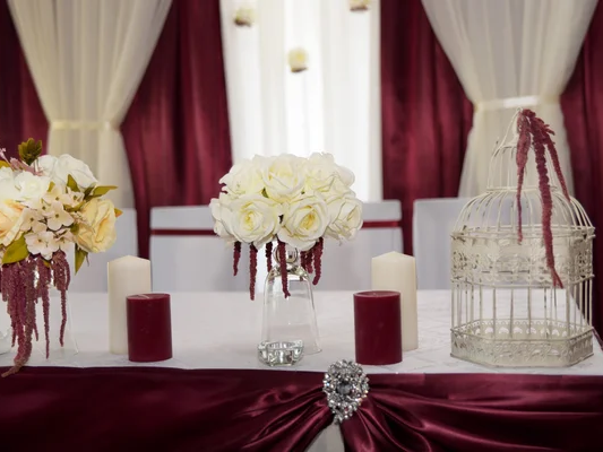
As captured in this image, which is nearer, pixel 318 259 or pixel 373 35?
pixel 318 259

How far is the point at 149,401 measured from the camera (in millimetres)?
1112

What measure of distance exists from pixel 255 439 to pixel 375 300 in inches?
10.6

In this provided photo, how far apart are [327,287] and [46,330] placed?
118 centimetres

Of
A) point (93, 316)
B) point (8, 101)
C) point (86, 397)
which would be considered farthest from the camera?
point (8, 101)

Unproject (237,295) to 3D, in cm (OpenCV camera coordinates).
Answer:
(-16, 17, 187)

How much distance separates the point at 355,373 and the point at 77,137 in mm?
2451

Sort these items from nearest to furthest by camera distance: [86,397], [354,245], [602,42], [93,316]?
1. [86,397]
2. [93,316]
3. [354,245]
4. [602,42]

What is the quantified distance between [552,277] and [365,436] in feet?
1.13

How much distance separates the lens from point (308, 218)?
1107 millimetres

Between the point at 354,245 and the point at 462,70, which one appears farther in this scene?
the point at 462,70

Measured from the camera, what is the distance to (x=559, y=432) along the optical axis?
3.40 feet

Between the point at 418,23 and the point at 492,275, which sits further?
the point at 418,23

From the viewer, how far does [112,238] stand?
4.00 ft

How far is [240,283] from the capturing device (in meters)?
2.33

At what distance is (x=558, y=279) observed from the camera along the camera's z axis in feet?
3.43

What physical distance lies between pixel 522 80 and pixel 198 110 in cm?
130

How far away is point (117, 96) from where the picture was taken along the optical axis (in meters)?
3.16

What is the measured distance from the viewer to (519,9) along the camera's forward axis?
9.29 ft

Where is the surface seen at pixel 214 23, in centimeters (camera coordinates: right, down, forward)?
(-36, -84, 314)

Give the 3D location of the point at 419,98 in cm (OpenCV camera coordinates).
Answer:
(46, -50, 298)

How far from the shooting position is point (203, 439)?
1.10 m

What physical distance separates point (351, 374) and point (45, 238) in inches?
19.3
